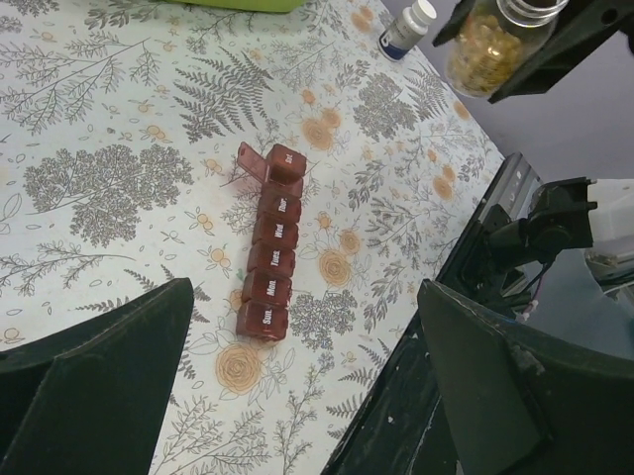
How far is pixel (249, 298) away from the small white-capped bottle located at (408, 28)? 19.5 inches
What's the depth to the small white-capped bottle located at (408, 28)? 23.0 inches
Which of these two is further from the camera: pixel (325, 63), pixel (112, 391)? pixel (325, 63)
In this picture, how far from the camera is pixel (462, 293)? 20.1 inches
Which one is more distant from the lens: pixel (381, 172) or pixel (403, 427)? pixel (381, 172)
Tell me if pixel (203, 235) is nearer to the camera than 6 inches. no
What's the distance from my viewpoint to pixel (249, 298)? 12.9 inches
